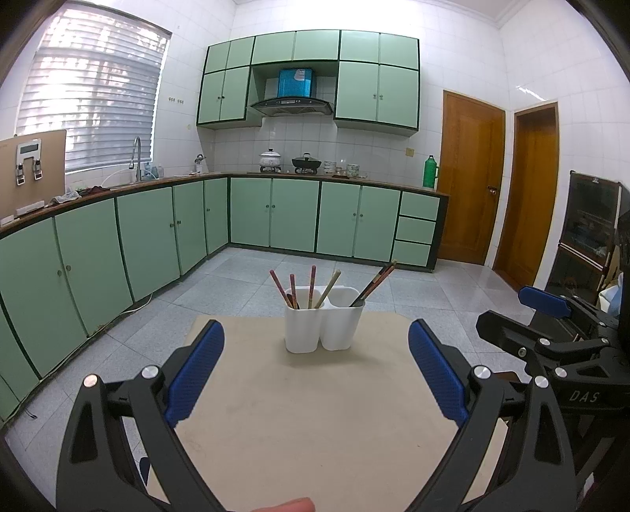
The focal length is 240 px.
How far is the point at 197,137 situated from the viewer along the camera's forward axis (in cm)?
228.4

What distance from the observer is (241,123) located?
2292 mm

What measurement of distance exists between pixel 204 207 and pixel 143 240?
2.420 feet

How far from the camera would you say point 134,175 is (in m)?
1.489

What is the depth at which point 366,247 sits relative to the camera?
226.2 cm

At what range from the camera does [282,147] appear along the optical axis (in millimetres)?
2578

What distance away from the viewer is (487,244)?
2531 millimetres

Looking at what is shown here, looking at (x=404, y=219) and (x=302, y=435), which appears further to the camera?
(x=404, y=219)

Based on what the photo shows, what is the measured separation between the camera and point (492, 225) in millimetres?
2431

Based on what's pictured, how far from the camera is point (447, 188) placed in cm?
241.4

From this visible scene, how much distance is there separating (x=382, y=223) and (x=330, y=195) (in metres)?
0.545

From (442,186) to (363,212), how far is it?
1.118 metres

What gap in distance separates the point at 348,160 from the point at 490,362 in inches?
92.10

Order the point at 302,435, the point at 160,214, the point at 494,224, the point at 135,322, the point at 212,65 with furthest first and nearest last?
the point at 494,224 → the point at 212,65 → the point at 160,214 → the point at 135,322 → the point at 302,435

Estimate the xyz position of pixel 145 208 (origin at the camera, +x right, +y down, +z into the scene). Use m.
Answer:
(-1.082, -0.316, 1.226)

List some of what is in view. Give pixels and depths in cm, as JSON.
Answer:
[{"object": "beige counter", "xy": [315, 414], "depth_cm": 33.9}, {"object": "white two-compartment utensil holder", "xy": [324, 324], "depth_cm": 46.0}]

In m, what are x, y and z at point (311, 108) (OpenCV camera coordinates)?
(-0.055, -1.510, 2.106)

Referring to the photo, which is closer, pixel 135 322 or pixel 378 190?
pixel 135 322
